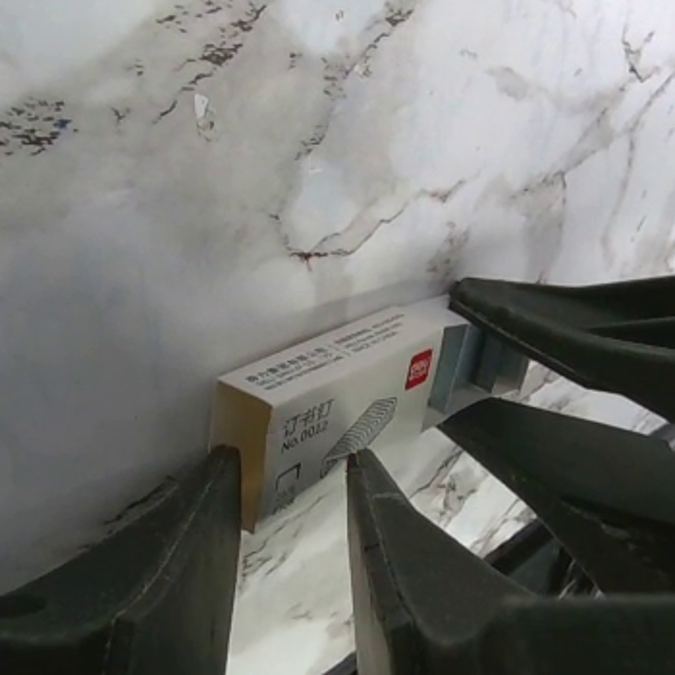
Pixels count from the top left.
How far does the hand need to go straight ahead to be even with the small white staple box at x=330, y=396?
0.9 centimeters
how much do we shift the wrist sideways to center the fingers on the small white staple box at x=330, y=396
right by 0.7 centimeters
